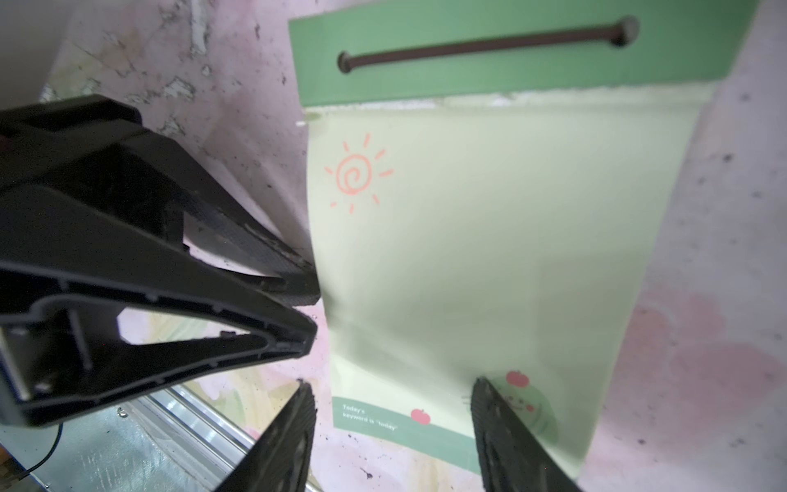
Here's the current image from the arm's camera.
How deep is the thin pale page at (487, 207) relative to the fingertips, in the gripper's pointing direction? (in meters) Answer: About 0.006 m, forward only.
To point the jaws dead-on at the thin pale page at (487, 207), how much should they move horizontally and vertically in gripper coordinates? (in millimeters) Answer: You'd move 25 mm to the right and 63 mm up.
